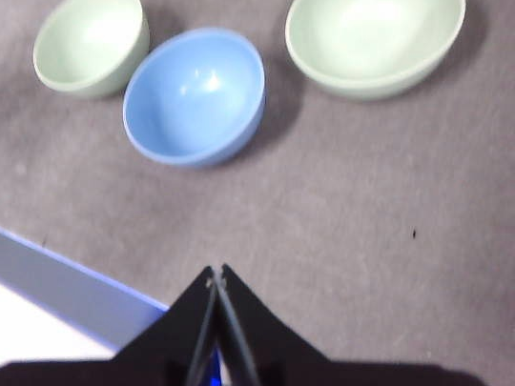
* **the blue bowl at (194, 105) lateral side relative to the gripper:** left
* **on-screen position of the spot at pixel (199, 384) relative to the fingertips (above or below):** below
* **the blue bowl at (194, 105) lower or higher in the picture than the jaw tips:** higher
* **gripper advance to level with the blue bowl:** 0.326 metres
